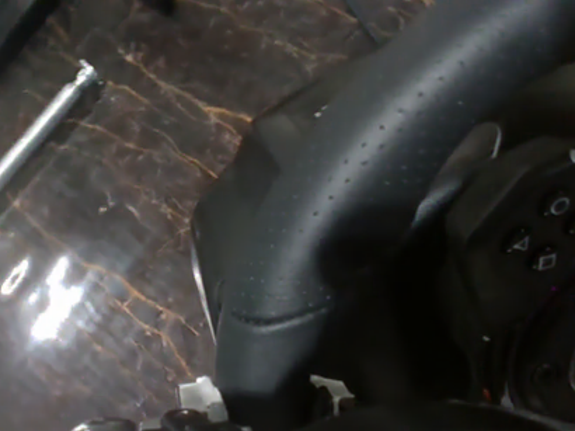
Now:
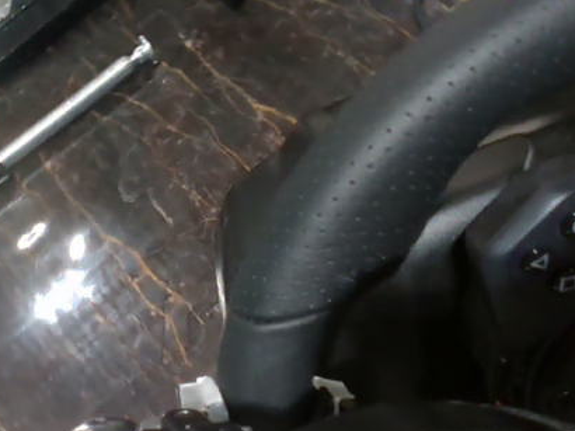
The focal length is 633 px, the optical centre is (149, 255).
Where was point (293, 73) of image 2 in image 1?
[238, 70]
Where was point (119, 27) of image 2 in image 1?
[58, 52]
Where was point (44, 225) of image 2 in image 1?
[24, 264]
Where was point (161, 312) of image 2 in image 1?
[156, 330]
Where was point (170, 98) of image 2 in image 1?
[122, 116]
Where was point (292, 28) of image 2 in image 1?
[226, 25]
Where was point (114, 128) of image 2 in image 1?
[73, 155]
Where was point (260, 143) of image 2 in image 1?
[218, 146]
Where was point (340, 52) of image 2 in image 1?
[277, 41]
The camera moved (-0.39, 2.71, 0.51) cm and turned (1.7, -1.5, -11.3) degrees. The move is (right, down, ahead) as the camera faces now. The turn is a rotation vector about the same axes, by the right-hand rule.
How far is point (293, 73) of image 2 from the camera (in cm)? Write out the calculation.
In image 1: (238, 70)
Lens distortion: small
Corrected for the turn = (238, 70) rotated by (-1.7, 1.5, 11.3) degrees = (287, 112)
Disparity in y = 112 − 73 = 39 px
Pixels from centre = 112 − 255 = -143 px
Depth = (focal length × move down − pixels from centre × move ahead) ÷ disparity = (633 × 2.71 − (-143) × 0.51) ÷ 39 = (1715.43 − (-72.93)) ÷ 39 = 1788.36 ÷ 39 = 45.9 cm
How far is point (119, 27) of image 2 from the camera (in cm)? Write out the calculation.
In image 1: (58, 52)
Lens distortion: small
Corrected for the turn = (58, 52) rotated by (-1.7, 1.5, 11.3) degrees = (115, 61)
Disparity in y = 61 − 27 = 34 px
Pixels from centre = 61 − 255 = -194 px
Depth = (focal length × move down − pixels from centre × move ahead) ÷ disparity = (633 × 2.71 − (-194) × 0.51) ÷ 34 = (1715.43 − (-98.94)) ÷ 34 = 1814.37 ÷ 34 = 53.4 cm
